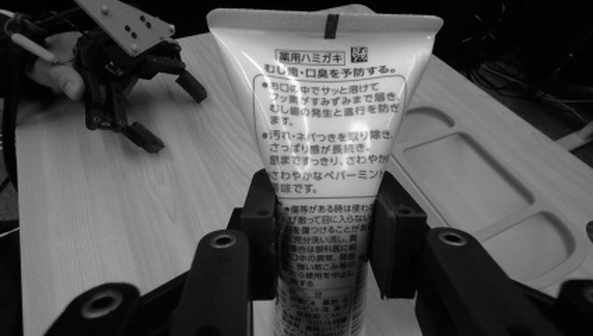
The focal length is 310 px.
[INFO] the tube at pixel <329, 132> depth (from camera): 8 cm
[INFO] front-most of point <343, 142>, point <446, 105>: point <343, 142>
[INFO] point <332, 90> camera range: 7 cm
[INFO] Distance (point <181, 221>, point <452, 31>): 163 cm
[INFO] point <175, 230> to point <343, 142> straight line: 26 cm
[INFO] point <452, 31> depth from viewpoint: 147 cm
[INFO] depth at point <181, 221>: 30 cm
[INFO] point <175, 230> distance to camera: 29 cm
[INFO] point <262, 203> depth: 8 cm
